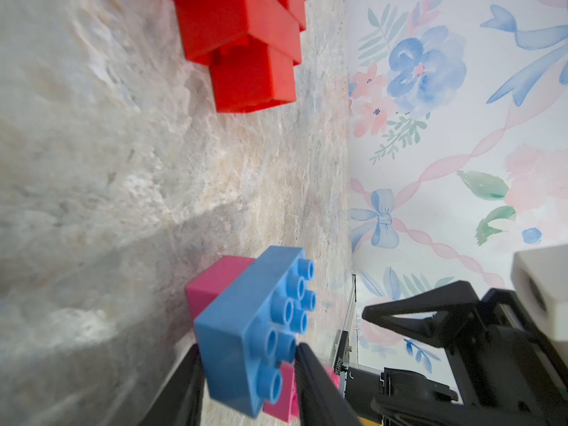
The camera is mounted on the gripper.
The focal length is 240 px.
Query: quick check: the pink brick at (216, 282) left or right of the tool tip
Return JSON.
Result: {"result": "left"}
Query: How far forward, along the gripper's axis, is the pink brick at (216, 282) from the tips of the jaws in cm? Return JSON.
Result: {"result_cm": 1.4}
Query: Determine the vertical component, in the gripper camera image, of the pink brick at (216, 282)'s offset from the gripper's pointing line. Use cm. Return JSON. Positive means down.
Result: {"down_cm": -2.1}
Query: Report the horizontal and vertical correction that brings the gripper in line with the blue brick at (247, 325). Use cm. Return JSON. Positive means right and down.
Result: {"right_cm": -0.1, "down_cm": -2.8}
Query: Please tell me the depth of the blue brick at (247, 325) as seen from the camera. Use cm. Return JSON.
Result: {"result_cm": 7.2}
